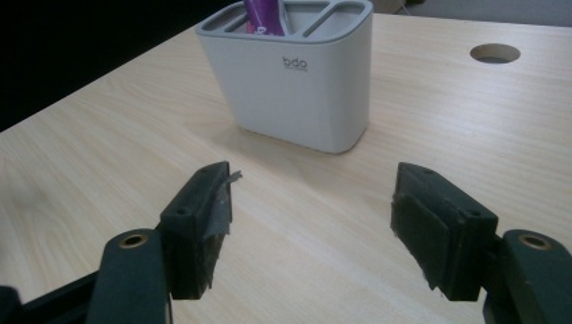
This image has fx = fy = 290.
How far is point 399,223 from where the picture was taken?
around 9.3 centimetres
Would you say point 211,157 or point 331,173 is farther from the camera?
point 211,157
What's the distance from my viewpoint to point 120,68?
around 53.0 centimetres
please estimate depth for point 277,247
around 22.3 centimetres
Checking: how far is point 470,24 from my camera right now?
around 40.3 centimetres
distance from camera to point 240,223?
around 24.6 centimetres
